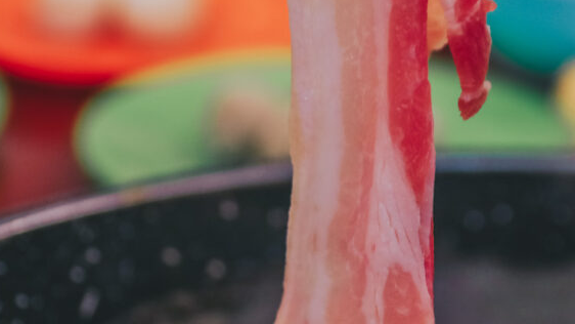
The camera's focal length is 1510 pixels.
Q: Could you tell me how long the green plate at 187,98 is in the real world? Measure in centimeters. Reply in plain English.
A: The longest measurement of the green plate at 187,98 is around 22.7 centimeters.
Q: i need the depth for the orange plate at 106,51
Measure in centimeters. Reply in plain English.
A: The camera is separated from the orange plate at 106,51 by 81.2 centimeters.
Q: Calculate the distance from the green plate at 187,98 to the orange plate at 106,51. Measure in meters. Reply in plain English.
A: Straight-line distance, the green plate at 187,98 to the orange plate at 106,51: 0.093 meters.
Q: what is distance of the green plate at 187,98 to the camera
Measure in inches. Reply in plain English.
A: Looking through the camera, the green plate at 187,98 is about 29.1 inches away.
